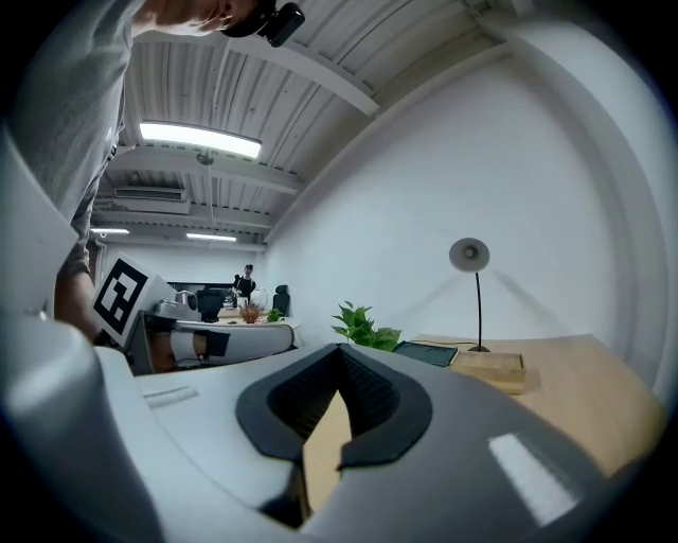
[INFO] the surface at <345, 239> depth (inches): 63.1
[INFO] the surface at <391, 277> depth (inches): 46.1
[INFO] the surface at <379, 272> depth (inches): 49.5
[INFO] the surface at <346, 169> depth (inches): 63.8
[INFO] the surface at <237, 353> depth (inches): 4.3
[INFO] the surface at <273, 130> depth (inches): 58.6
